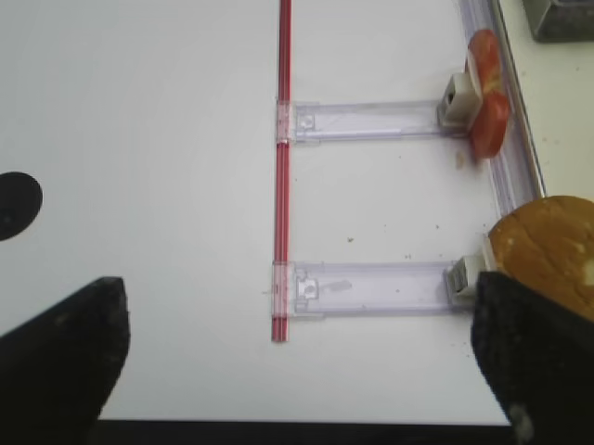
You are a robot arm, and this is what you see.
### 140 mm — is the upright glossy red tomato slices seen at (486, 108) closer than that to the camera? Return JSON.
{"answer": false}

### What distance is point (148, 94) from the camera at in millimetres? No need to be exact. Return JSON.
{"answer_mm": 402}

### What's the camera depth reading for point (441, 24) in millimetres? No need to be exact. Return JSON.
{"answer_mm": 411}

### I'm checking: point (418, 381) further than 700 mm from the camera? Return JSON.
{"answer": false}

### Tell me the distance between the camera and point (350, 216). (Unit: millimetres) No need to be exact. Return JSON.
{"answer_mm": 343}

